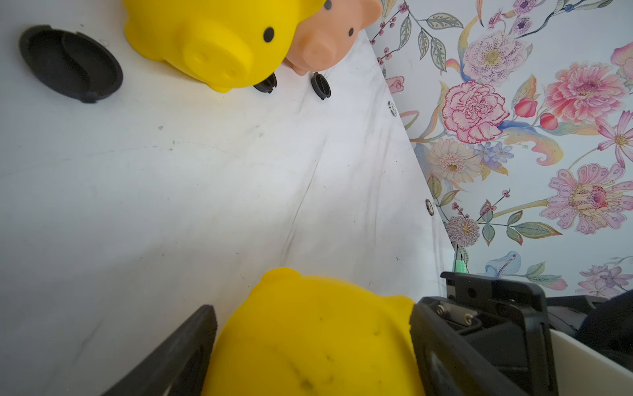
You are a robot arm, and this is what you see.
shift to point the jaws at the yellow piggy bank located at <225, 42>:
Left: 1.8 inches, then up: 4.0 inches.
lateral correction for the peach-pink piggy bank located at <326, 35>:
Right.
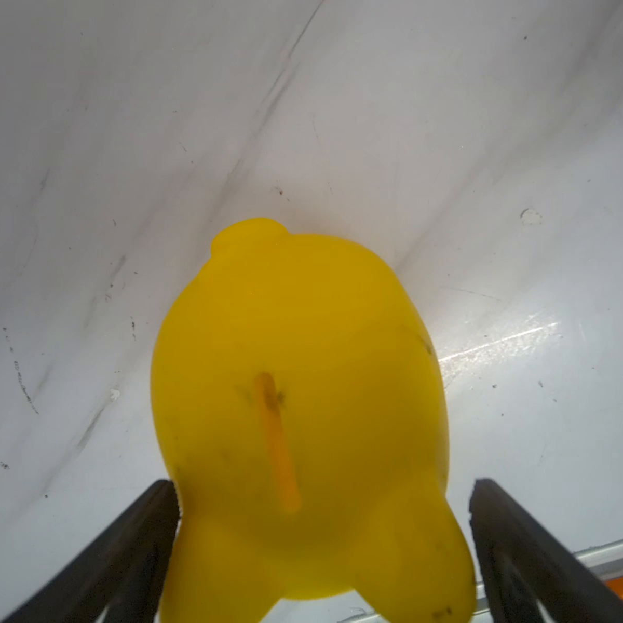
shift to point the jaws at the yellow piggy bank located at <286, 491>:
Left: 0.4 inches, then up: 0.5 inches.
